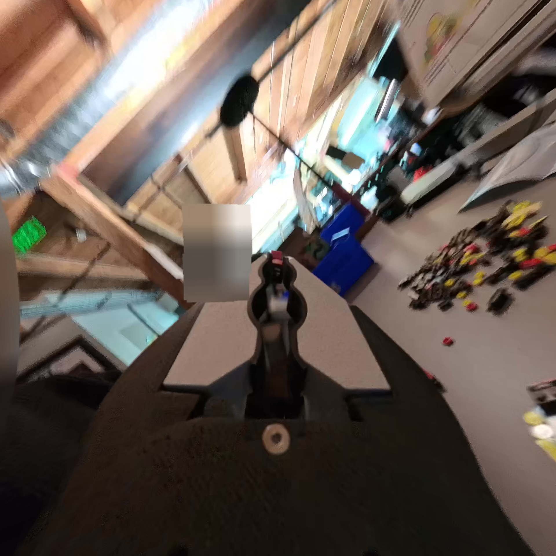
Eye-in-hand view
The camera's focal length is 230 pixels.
Estimate the distance between the camera and the spot at pixel (46, 243). Tell me briefly. -> Around 318cm.
Estimate the distance between the camera and the spot at pixel (136, 174). Tell me briefly. -> Around 225cm.
Estimate the distance between the camera and the spot at pixel (21, 236). Tell me briefly. -> Around 221cm.
Estimate the distance between the camera and the spot at pixel (288, 63). Tell me briefly. -> Around 466cm.
Estimate the distance between the camera and the spot at pixel (260, 98). Tell me briefly. -> Around 482cm.
